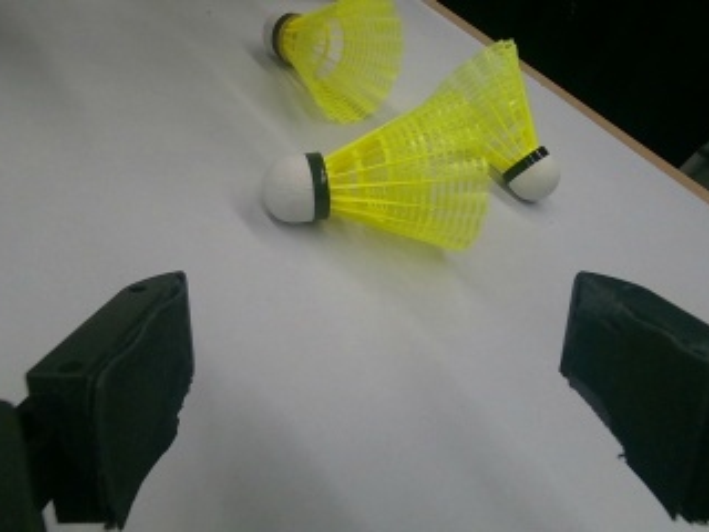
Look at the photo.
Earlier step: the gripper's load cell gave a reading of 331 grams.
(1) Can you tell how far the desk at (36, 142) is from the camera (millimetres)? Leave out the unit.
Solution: 179
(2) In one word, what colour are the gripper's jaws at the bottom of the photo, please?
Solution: Black
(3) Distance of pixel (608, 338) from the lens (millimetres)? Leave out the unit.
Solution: 82
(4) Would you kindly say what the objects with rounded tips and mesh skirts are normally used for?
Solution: Playing badminton
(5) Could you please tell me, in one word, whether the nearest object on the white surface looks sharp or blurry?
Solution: Sharp
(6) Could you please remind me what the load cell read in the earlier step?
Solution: The load cell read 331 grams.
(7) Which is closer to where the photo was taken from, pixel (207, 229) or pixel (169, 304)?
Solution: pixel (169, 304)
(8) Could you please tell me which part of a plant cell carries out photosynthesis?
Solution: The chloroplast
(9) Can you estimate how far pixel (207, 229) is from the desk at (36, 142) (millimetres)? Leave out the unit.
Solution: 74
